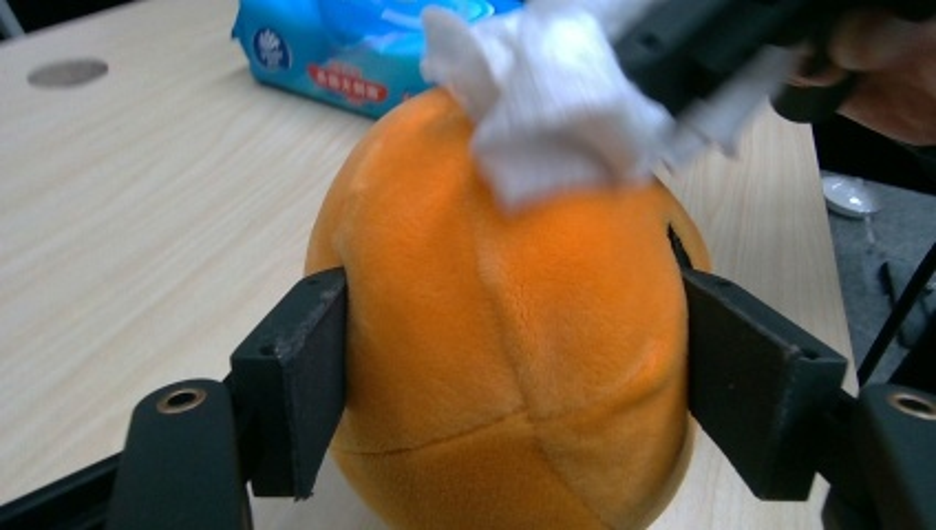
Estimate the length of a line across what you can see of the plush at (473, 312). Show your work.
True span ≈ 5.7 cm
Endpoints: (350, 301), (686, 333)
Span in pixels = √((686 − 350)² + (333 − 301)²) = 338 px
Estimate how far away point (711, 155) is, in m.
0.32
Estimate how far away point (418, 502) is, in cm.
7.9
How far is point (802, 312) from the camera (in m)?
0.23
